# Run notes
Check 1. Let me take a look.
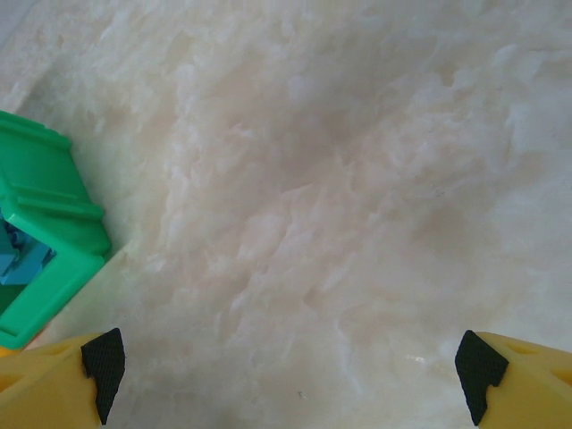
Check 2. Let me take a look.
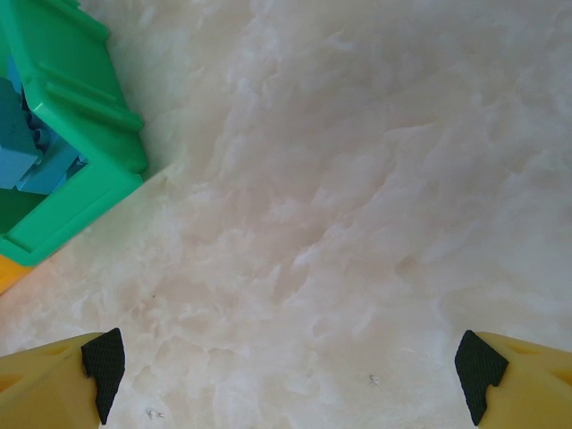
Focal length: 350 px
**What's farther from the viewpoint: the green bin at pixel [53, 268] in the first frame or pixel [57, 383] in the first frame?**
green bin at pixel [53, 268] in the first frame

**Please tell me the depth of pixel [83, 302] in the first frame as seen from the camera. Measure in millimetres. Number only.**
305

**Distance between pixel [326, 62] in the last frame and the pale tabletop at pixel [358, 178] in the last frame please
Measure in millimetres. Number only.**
70

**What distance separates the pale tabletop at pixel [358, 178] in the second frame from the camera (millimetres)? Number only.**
183

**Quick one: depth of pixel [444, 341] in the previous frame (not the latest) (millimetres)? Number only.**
179

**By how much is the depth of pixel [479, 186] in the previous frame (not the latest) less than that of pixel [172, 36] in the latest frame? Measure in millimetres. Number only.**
68

